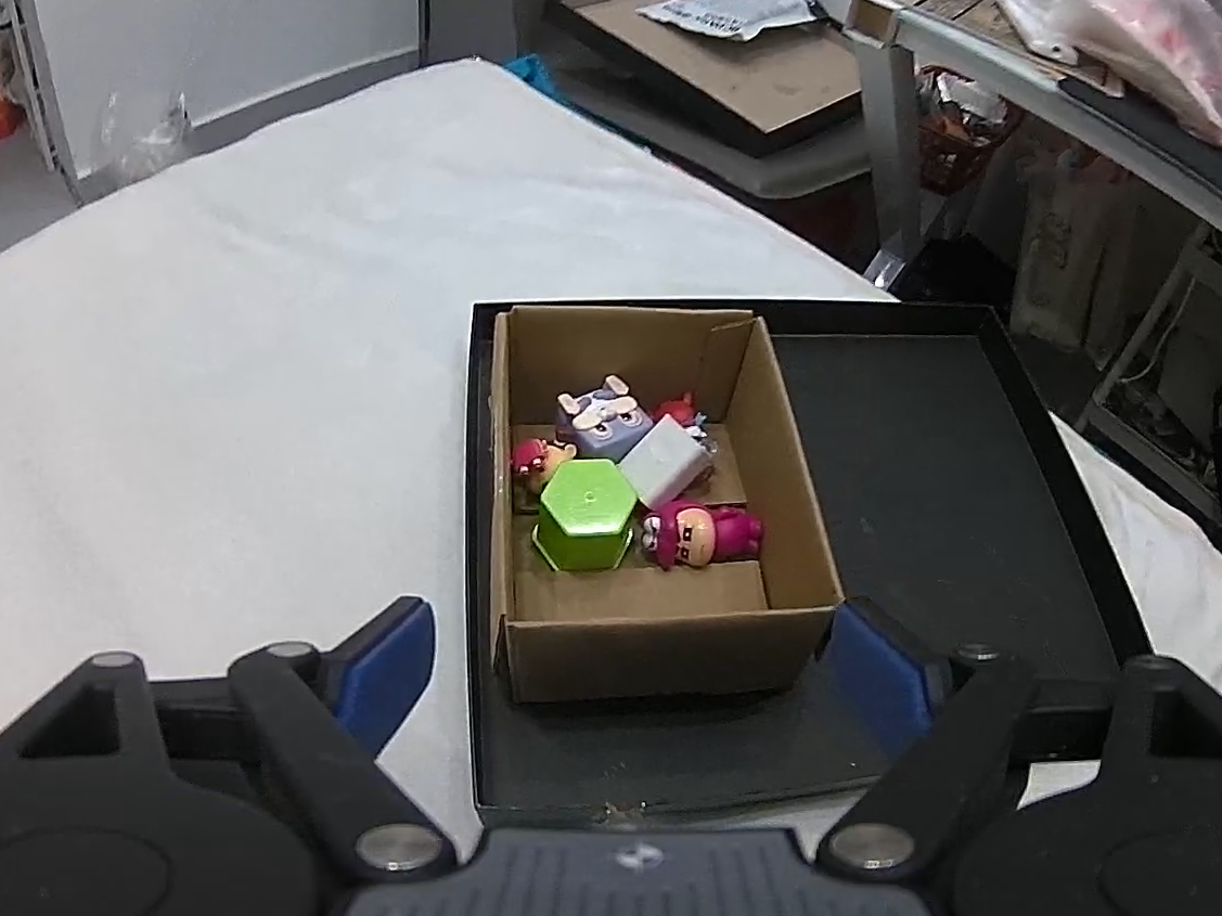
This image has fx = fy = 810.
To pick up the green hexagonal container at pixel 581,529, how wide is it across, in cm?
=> 4.5 centimeters
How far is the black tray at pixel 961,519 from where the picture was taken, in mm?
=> 485 millimeters
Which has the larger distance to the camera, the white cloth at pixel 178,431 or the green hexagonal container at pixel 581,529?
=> the white cloth
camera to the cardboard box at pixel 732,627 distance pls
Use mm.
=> 326 millimeters
